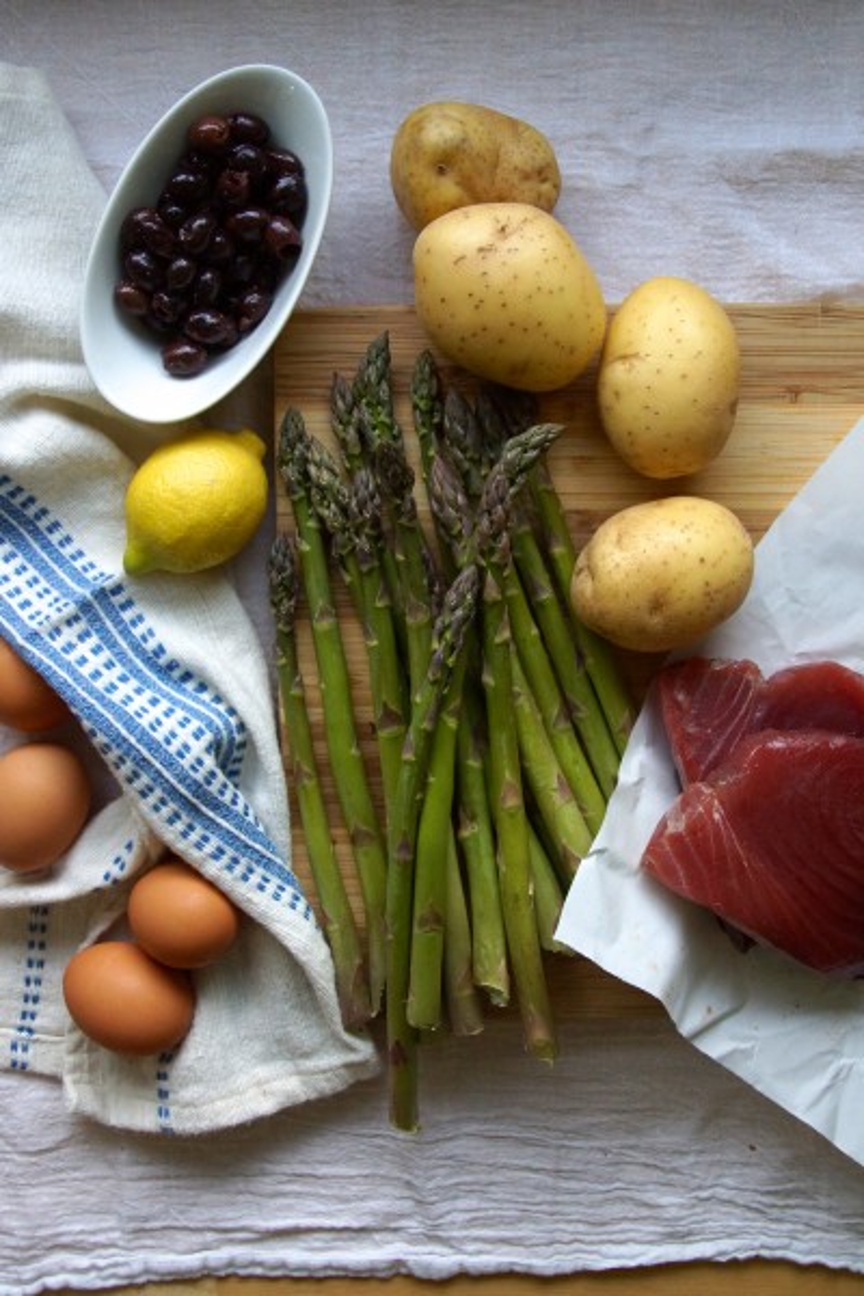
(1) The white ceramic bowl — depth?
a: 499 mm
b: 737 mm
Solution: b
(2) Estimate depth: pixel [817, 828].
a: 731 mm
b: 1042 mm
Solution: a
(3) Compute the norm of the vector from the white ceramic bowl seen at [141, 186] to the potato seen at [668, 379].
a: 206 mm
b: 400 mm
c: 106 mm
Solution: a
